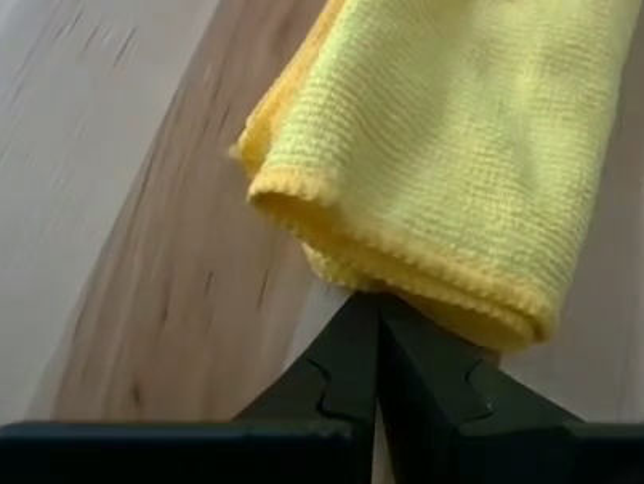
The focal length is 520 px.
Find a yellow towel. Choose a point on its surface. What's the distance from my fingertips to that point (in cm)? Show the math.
Where the fingertips would meet: pixel (383, 320), depth ~ 11.0 cm
Yellow towel: pixel (422, 146), depth ~ 9.9 cm
Forward = object depth - fingertip depth = 9.9 - 11.0 = -1.1 cm
Right of the fingertips ~ 0.6 cm
Down from the fingertips ~ -3.5 cm
Total distance = sqrt(forward**2 + right**2 + down**2) = sqrt((-1.1)**2 + 0.6**2 + (-3.5)**2) = 3.7 cm
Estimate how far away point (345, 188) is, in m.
0.090
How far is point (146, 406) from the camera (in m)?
0.104
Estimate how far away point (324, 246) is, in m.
0.095
